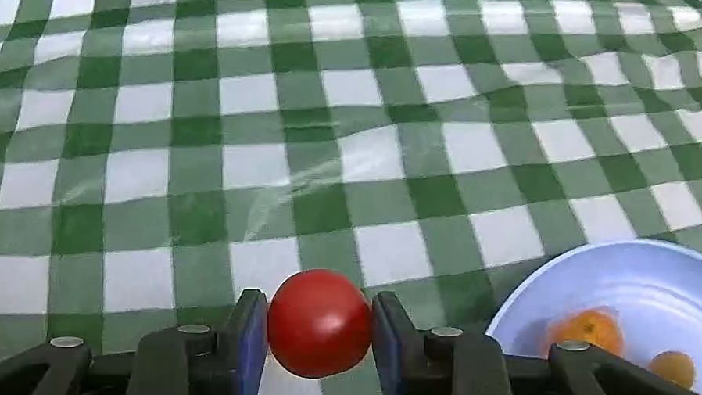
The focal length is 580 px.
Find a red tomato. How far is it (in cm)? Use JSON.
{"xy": [320, 323], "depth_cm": 14.2}
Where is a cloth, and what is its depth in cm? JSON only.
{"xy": [339, 80], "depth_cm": 35.6}
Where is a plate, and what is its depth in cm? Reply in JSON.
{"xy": [683, 292], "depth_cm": 25.9}
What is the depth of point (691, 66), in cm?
39.4
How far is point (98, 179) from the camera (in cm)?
29.1
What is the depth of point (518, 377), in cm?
9.2
